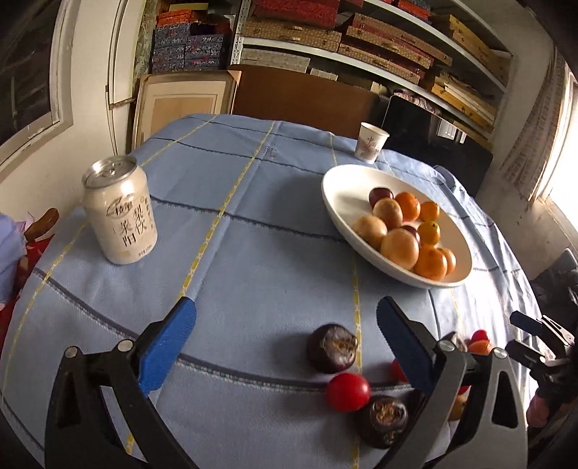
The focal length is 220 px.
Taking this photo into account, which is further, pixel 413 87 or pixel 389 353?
pixel 413 87

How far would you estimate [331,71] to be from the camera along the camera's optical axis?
1055mm

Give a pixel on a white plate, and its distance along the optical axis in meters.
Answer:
(340, 188), 0.320 meters

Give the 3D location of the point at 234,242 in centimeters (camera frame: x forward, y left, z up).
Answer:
(22.8, 5.3, -0.4)

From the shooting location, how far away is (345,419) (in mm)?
121

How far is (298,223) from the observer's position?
0.270 metres

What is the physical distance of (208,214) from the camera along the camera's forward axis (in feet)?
0.816

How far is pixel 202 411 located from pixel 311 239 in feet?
0.675

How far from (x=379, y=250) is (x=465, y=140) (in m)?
1.510

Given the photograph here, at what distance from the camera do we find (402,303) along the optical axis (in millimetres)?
212

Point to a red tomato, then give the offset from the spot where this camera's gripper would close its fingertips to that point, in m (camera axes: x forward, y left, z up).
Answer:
[348,391], offset (-0.011, -0.042, -0.069)

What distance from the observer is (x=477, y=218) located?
439mm

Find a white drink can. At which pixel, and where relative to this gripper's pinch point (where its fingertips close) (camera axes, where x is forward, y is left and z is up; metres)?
(121, 213), offset (0.010, 0.130, 0.054)

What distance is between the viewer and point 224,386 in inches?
5.05

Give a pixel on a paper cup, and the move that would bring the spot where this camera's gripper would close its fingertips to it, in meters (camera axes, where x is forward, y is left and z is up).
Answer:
(372, 145), offset (0.323, -0.200, 0.248)

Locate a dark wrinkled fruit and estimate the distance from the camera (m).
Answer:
(332,348), 0.146 m

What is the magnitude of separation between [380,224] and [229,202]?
0.184 meters

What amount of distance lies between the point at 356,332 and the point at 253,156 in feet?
1.084

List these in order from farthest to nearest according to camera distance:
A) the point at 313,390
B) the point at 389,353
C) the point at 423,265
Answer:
the point at 423,265 → the point at 389,353 → the point at 313,390

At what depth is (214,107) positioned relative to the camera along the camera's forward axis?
1.049m

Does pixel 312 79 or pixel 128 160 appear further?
pixel 312 79

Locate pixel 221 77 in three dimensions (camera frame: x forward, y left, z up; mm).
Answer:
(964, 359, 894)
